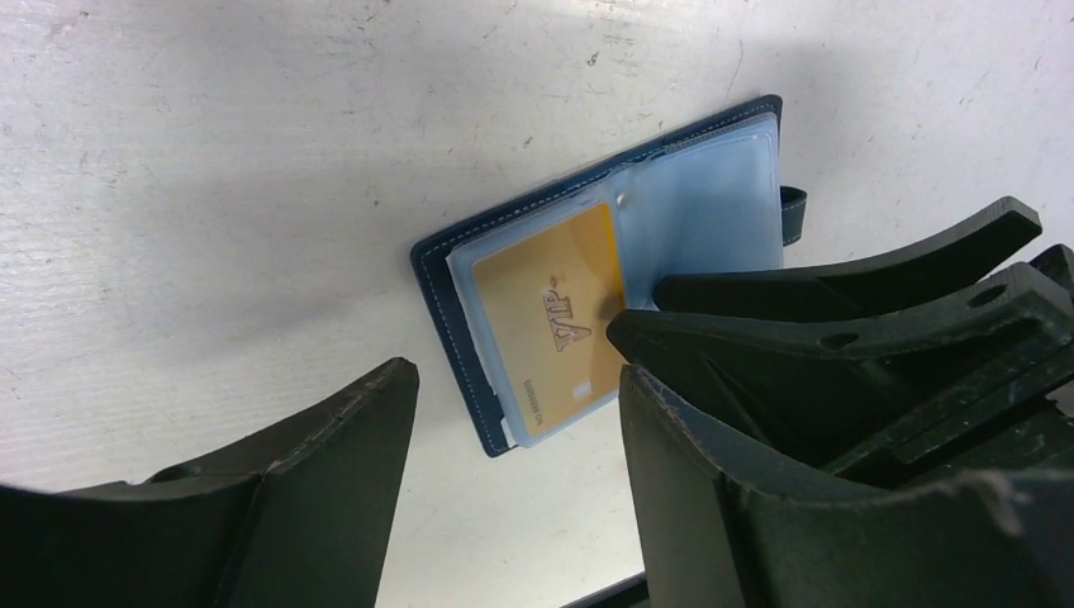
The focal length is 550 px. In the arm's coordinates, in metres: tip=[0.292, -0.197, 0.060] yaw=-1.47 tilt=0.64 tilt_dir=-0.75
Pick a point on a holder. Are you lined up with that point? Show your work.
Holder: pixel (709, 190)
Where the gripper would land if lowered vertically: (450, 301)
Error right in the image ≈ 0.108 m
Error up in the image ≈ 0.027 m
Image right, in the arm's axes = (cos(yaw), sin(yaw)) = (cos(-1.47), sin(-1.47)) = (0.101, -0.995)
Image up, in the arm's axes = (-sin(yaw), cos(yaw)) = (0.995, 0.101)
Move = error right * image right + error up * image up = 0.108 * (0.101, -0.995) + 0.027 * (0.995, 0.101) = (0.038, -0.105) m
Target = tip + move = (0.292, -0.197) + (0.038, -0.105) = (0.330, -0.302) m
Length of the move = sqrt(0.038^2 + (-0.105)^2) = 0.112 m
Lined up (within 0.02 m)? 0.112 >= 0.02, so no
